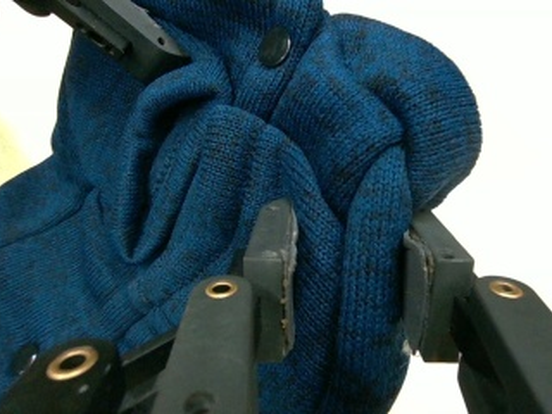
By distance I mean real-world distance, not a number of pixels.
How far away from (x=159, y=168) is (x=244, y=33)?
0.05 metres

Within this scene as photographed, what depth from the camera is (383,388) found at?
86mm

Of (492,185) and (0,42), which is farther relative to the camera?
(0,42)

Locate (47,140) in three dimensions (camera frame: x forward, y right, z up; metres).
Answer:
(0.244, -0.140, 0.041)

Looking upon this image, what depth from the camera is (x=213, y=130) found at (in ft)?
0.34

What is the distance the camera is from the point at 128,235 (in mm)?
157

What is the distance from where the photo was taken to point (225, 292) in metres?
0.07

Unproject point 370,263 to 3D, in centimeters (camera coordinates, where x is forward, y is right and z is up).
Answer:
(8.1, 2.1, -1.2)

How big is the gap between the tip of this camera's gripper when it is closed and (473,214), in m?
0.13

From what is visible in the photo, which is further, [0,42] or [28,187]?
[0,42]

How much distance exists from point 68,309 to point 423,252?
0.546 ft

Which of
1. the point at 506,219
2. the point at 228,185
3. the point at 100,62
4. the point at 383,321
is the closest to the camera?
the point at 383,321

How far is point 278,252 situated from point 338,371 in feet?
0.12

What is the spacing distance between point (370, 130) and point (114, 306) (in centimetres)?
13.6

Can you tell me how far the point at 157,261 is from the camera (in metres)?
0.15

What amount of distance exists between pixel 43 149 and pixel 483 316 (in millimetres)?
258

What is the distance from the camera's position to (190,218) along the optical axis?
12.1cm

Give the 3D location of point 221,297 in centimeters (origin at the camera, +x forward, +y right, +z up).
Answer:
(6.6, -0.9, -1.6)

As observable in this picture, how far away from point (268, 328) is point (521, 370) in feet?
0.15

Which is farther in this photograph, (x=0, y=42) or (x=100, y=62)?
(x=0, y=42)

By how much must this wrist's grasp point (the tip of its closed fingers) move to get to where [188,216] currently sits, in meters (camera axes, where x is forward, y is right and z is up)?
(0.011, -0.046, 0.003)

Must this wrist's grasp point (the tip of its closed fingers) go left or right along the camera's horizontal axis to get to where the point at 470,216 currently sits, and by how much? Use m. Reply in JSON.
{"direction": "right", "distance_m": 0.088}

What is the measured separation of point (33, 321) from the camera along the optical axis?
179 millimetres

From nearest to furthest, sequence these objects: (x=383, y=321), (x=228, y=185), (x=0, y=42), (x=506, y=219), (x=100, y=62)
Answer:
(x=383, y=321)
(x=228, y=185)
(x=100, y=62)
(x=506, y=219)
(x=0, y=42)

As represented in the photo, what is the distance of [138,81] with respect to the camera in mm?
142

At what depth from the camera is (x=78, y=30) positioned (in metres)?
0.13

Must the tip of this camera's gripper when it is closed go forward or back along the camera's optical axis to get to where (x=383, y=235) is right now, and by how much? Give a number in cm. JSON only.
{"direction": "back", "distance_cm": 3.1}
